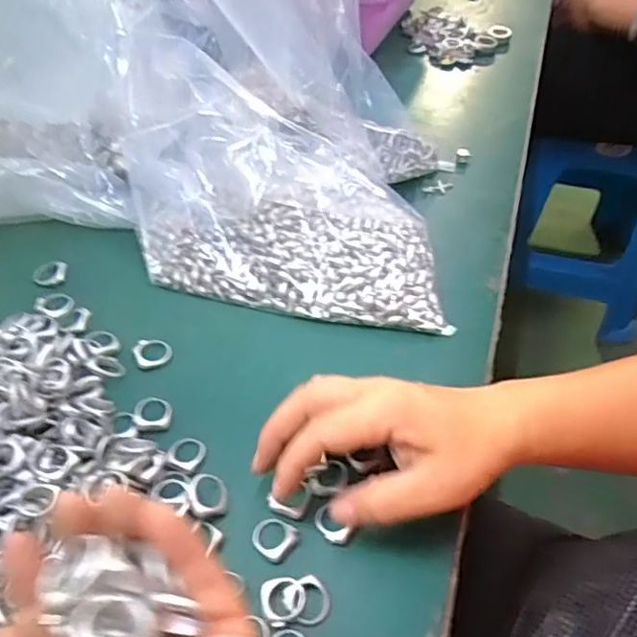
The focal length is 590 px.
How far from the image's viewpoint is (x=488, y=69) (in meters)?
0.627

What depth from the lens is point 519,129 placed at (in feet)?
1.790

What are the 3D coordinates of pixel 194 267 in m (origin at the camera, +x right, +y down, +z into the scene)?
(-0.092, -0.038, 0.441)

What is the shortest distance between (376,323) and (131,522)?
9.56 inches

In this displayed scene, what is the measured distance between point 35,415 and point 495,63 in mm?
564

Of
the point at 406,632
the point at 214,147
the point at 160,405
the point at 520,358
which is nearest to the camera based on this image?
the point at 406,632

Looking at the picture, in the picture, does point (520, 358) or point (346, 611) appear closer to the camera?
point (346, 611)

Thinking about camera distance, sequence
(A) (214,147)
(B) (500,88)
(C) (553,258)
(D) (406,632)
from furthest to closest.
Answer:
1. (C) (553,258)
2. (B) (500,88)
3. (A) (214,147)
4. (D) (406,632)

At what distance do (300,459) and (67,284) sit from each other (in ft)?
0.832

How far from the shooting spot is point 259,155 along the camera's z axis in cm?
42.6

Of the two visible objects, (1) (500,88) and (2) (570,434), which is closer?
(2) (570,434)

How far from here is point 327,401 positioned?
0.310 meters

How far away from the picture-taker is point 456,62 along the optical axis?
2.088 feet

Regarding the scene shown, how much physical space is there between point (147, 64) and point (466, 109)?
0.308 m

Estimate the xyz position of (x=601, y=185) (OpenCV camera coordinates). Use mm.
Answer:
(647, -305, 1337)

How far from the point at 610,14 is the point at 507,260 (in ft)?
1.772

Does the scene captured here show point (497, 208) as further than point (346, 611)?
Yes

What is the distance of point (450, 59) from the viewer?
2.097ft

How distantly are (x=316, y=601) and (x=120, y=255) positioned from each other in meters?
0.294

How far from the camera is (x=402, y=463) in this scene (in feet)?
0.982

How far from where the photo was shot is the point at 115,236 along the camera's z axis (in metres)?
0.474

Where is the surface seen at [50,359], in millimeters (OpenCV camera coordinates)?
(-167, 26, 368)

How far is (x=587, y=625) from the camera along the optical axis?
345mm
